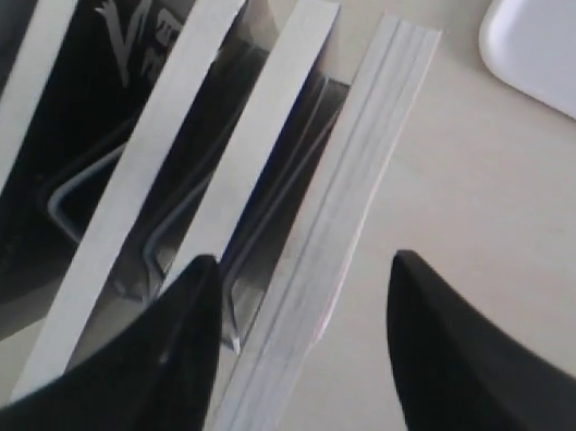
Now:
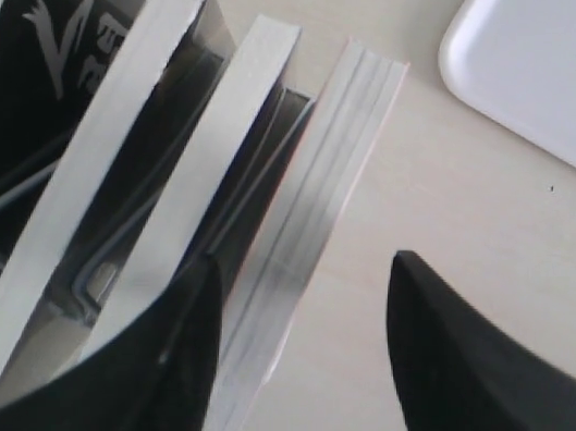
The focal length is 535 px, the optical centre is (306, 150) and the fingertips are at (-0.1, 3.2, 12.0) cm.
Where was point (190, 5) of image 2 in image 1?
out of view
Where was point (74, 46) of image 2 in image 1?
[137, 38]
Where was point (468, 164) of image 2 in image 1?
[512, 145]
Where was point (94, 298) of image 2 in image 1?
[162, 269]
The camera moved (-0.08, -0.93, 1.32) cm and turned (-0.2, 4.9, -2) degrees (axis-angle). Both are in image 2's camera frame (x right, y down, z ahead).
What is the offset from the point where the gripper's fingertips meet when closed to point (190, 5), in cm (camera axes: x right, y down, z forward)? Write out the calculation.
In image 1: out of view, so can't triangulate
Depth by eye ≈ 13.3 cm
Right of the camera = (x − centre x) × depth / focal length = (190 − 306) × 13.3 / 535 = -2.9 cm
Down from the camera = (y − centre y) × depth / focal length = (5 − 150) × 13.3 / 535 = -3.6 cm
From the fingertips = (right, down, depth) − fingertips = (-2.9, -3.6, 13.3) − (-0.1, 3.2, 12.0) = (-2.8, -6.8, 1.3) cm
Is that point where the fingertips would close? no
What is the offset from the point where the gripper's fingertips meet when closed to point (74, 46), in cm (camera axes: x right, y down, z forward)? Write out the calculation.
In image 1: (137, 38)
Lens distortion: small
Corrected for the turn = (137, 38) rotated by (0.2, -4.9, 2) degrees = (89, 26)
Shift in y = 26 − 46 = -20 px
Pixels from centre = 26 − 150 = -124 px
Depth = (focal length × move down − pixels from centre × move ahead) / shift = (535 × (-0.93) − (-124) × 1.32) / (-20) = (-497.55 − (-163.68)) / (-20) = -333.87 / (-20) = 16.7 cm
Right of the camera = (x − centre x) × depth / focal length = (74 − 306) × 16.7 / 535 = -7.2 cm
Down from the camera = (y − centre y) × depth / focal length = (46 − 150) × 16.7 / 535 = -3.2 cm
From the fingertips = (right, down, depth) − fingertips = (-7.2, -3.2, 16.7) − (-0.1, 3.2, 12.0) = (-7.1, -6.4, 4.7) cm
Is that point where the fingertips would close? no
